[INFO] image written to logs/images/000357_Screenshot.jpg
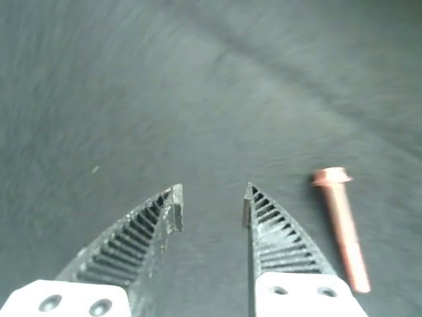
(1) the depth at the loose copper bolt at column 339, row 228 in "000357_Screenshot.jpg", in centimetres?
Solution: 18.5 centimeters.
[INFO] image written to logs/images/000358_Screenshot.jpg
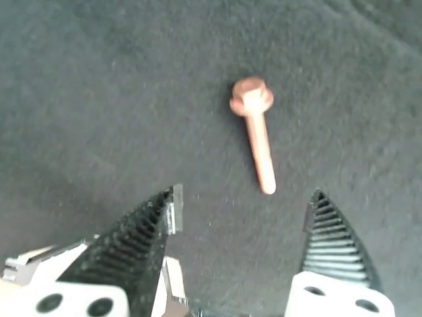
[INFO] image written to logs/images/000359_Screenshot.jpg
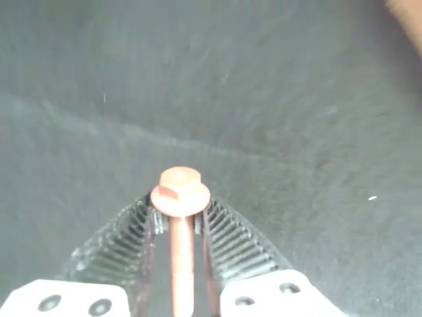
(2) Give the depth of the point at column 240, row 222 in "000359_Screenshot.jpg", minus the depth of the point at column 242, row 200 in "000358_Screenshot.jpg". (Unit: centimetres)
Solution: -8.5 centimeters.
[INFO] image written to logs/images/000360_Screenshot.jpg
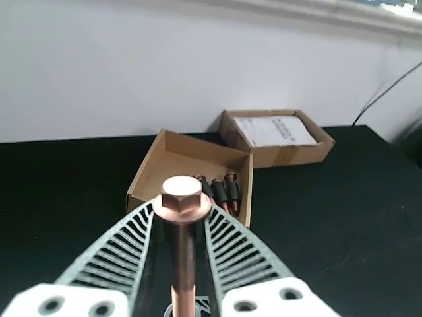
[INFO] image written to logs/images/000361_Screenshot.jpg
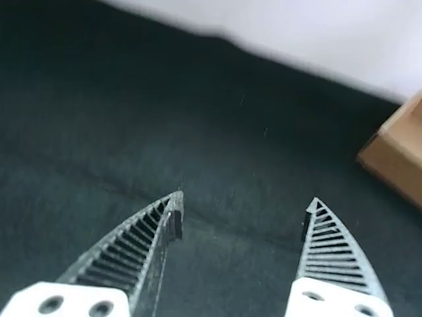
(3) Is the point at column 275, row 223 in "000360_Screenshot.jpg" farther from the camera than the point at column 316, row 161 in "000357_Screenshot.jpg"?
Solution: Yes.
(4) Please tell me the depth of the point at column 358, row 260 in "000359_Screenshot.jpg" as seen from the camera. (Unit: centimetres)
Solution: 24.6 centimeters.
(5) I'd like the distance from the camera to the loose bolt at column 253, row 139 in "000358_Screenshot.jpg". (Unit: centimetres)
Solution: 15.5 centimeters.
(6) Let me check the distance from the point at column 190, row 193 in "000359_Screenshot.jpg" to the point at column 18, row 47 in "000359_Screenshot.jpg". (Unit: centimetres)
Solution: 15.5 centimeters.
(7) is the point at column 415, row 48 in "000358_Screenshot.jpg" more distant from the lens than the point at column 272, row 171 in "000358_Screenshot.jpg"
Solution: No.
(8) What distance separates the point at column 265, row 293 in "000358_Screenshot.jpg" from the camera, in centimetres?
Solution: 24.7 centimeters.
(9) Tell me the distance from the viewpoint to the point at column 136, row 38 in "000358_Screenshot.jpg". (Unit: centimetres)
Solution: 14.1 centimeters.
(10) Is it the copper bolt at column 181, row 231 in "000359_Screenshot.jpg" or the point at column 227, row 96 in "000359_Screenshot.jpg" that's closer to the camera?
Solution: The copper bolt at column 181, row 231 in "000359_Screenshot.jpg".
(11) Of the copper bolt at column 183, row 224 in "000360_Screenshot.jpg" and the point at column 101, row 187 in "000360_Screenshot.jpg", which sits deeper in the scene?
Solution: The point at column 101, row 187 in "000360_Screenshot.jpg".
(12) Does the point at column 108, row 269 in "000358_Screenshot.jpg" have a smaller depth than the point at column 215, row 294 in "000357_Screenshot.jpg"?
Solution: Yes.
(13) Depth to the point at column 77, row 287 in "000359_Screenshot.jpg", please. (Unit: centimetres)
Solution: 7.4 centimeters.
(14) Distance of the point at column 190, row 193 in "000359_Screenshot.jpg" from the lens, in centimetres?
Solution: 11.3 centimeters.
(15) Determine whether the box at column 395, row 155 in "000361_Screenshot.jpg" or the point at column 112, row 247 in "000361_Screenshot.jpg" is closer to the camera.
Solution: The point at column 112, row 247 in "000361_Screenshot.jpg".
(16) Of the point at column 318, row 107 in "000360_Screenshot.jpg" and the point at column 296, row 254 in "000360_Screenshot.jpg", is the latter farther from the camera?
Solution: No.
